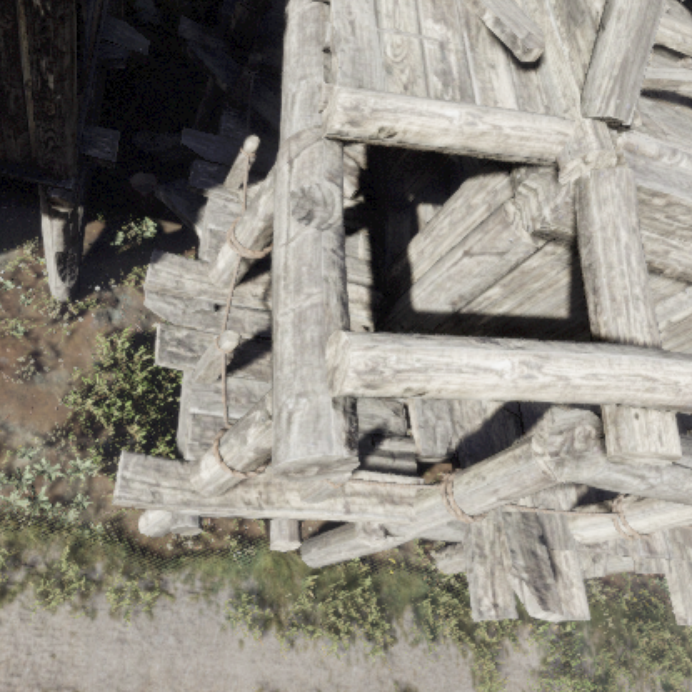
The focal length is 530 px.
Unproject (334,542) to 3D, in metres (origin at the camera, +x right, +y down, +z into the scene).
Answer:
(-0.18, 2.61, 7.05)

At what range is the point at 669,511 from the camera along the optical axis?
5926 millimetres

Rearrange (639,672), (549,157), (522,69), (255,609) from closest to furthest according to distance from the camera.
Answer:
1. (549,157)
2. (522,69)
3. (255,609)
4. (639,672)

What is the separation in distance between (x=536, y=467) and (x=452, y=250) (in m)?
2.39

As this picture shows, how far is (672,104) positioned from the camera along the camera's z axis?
6.25 metres

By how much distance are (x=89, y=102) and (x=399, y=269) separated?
14.0 ft

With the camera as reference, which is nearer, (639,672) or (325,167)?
(325,167)

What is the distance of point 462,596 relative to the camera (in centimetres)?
873

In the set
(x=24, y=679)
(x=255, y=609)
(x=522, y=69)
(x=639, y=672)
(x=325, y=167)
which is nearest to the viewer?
(x=325, y=167)

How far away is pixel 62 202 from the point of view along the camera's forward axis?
5615mm

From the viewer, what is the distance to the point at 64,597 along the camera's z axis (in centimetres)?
615

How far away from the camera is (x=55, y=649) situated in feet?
19.3

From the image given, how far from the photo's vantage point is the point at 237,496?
17.1 feet

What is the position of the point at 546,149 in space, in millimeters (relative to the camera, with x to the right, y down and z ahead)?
(1700, -1701, 4891)

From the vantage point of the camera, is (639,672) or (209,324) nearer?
(209,324)

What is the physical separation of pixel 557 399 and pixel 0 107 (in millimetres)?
5392

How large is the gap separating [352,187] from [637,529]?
17.6 feet

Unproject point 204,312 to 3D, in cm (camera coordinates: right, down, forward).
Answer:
(-169, -39, 612)

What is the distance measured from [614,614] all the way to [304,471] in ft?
29.6

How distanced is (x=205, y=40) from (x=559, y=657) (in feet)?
36.6

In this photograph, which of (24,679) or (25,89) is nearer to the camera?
(25,89)

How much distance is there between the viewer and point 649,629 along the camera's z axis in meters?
10.2

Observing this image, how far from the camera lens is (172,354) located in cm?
572
